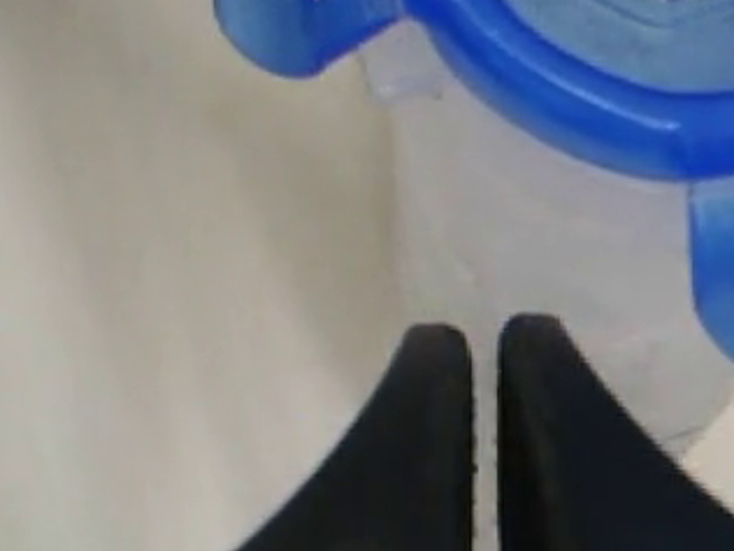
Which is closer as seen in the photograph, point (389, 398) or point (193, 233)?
point (389, 398)

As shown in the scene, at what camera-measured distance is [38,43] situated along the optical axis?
1.104 ft

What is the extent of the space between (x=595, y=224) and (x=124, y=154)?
204 millimetres

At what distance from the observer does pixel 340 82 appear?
0.335 meters

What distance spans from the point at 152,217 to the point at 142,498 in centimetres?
7.5

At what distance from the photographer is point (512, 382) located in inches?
3.97

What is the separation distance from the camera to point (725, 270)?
12.5 cm

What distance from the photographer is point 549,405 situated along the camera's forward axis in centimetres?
9.6

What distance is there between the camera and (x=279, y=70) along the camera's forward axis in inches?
5.43

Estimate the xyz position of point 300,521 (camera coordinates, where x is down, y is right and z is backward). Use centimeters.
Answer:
(1.6, -0.4, -8.0)

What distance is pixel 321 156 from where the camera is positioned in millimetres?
322

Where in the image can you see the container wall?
(512,219)

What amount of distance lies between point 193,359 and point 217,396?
0.012 metres

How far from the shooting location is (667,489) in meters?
0.082

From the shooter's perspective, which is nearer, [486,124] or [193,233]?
[486,124]

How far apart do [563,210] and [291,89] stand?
0.203 metres

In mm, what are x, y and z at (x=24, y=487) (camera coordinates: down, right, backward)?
(47, -77, -275)

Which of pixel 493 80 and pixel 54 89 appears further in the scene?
pixel 54 89
